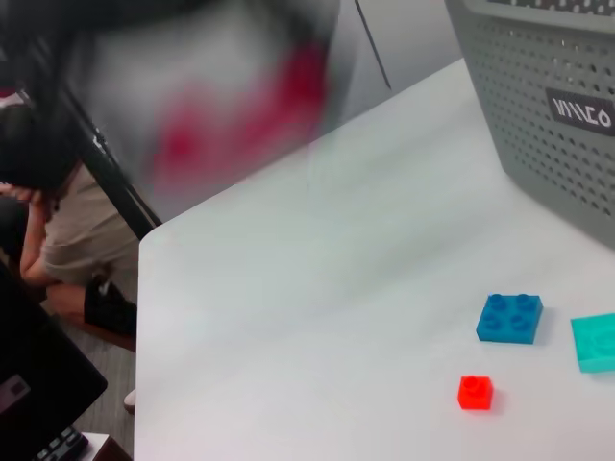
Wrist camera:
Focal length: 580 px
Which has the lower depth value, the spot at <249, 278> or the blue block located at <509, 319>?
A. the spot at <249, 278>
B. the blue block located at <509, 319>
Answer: B
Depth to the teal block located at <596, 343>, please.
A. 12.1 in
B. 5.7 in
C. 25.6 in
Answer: A
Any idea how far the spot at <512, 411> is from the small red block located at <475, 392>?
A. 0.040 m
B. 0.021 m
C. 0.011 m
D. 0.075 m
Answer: B
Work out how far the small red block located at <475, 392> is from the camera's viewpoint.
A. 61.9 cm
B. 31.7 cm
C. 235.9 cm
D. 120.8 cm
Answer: B
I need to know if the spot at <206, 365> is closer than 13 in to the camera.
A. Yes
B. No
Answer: B
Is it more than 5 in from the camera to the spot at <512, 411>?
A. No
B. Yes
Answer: B
